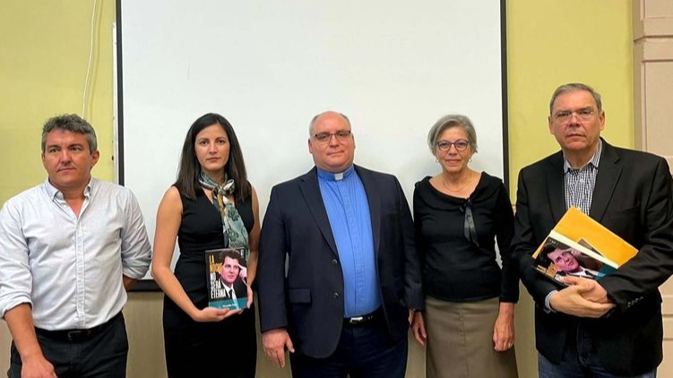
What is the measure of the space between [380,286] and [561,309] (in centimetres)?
63

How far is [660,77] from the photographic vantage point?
2.43 meters

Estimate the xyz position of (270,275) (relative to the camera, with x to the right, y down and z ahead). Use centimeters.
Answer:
(-25, 32, 191)

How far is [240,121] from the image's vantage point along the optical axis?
8.03 ft

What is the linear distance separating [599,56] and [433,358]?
1.64 meters

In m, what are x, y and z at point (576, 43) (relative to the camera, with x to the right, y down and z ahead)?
(1.16, -0.70, 2.48)

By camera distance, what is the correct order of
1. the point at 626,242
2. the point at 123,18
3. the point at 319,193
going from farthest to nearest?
the point at 123,18
the point at 319,193
the point at 626,242

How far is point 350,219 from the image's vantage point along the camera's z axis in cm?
196

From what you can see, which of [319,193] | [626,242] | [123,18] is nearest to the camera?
[626,242]

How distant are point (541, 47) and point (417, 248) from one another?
120 centimetres

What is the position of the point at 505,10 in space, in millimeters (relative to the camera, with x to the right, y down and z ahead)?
(809, -854, 2455)

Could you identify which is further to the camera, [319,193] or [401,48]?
[401,48]

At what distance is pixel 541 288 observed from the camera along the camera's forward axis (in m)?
1.66

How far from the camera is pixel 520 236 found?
1797mm

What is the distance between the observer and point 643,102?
244 cm

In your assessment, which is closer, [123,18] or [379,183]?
[379,183]

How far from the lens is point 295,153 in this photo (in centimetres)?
246

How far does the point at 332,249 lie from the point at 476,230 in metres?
0.57

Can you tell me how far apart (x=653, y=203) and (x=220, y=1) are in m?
1.99

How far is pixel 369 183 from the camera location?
2027mm

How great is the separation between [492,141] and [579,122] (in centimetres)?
81

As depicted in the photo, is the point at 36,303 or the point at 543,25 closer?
the point at 36,303

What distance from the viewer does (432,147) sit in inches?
84.0
